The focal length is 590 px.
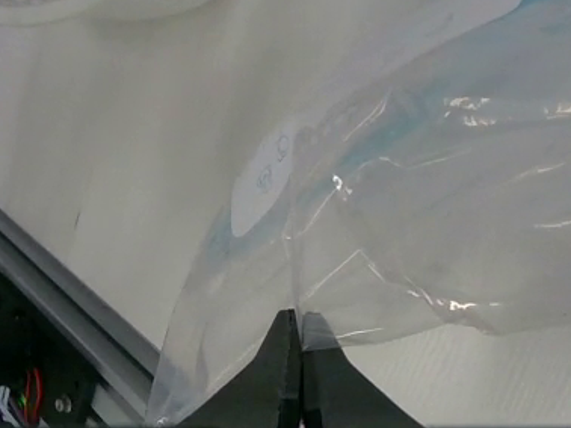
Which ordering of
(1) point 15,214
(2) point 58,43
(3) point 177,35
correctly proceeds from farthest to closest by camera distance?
(1) point 15,214 > (2) point 58,43 > (3) point 177,35

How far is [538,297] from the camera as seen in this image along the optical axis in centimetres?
25.2

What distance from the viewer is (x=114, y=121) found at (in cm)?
45.0

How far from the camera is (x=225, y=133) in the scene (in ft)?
1.226

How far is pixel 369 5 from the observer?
31.0cm

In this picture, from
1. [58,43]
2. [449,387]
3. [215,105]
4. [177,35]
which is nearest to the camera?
[449,387]

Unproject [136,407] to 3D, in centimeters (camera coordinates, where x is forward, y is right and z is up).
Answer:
(42.0, -10.6, -13.9)

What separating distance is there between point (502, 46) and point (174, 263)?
24.4cm

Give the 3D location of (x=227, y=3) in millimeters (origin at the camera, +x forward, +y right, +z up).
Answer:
(377, -36, 130)

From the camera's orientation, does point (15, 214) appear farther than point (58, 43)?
Yes

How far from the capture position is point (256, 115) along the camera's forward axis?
1.176 feet

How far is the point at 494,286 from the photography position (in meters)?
0.263

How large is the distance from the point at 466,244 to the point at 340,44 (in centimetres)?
12.8

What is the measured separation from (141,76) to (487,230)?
0.276 metres

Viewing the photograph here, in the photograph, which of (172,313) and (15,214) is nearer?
(172,313)

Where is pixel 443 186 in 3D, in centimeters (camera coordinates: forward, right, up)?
(27.1, 7.3, 1.2)

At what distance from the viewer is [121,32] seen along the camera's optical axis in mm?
447

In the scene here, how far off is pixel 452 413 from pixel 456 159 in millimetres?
119

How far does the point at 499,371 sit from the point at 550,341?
2.7cm

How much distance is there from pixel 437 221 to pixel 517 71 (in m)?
0.075

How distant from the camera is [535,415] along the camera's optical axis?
0.247 metres

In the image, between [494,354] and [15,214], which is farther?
[15,214]

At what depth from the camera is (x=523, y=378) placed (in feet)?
0.822
